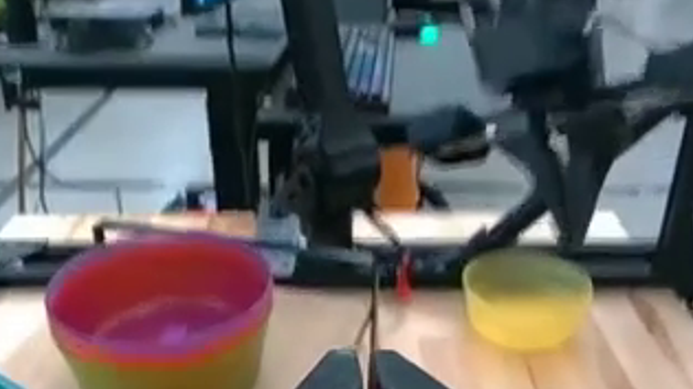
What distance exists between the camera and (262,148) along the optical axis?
3.644ft

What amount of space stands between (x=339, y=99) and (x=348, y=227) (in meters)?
0.137

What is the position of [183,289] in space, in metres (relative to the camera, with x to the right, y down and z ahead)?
(-0.098, 0.057, 0.419)

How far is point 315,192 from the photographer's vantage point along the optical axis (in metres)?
0.722

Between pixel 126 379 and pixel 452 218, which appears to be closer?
pixel 126 379

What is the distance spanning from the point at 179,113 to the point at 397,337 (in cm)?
326.9

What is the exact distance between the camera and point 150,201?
110.79 inches

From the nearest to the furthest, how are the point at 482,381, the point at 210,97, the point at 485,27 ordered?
1. the point at 485,27
2. the point at 482,381
3. the point at 210,97

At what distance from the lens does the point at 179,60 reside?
3.567ft

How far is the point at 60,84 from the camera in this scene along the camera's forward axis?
3.624ft

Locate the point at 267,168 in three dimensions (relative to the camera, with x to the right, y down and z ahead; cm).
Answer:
(-12.5, -3.9, 111.0)

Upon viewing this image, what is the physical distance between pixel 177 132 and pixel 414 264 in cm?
292.6

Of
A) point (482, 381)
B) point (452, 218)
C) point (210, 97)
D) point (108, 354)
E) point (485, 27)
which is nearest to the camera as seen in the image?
point (108, 354)

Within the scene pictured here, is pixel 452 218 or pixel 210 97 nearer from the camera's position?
pixel 452 218

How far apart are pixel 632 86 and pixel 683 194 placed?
0.360 m

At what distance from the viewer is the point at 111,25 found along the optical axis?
3.770ft

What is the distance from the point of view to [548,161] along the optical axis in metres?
0.439

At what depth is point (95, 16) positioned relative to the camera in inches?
45.12

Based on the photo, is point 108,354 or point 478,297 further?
point 478,297

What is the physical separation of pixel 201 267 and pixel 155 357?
0.103 m

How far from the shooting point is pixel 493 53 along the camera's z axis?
0.404 m

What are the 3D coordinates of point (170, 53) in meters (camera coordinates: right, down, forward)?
(-0.275, -0.217, 1.109)

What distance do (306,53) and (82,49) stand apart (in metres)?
0.582
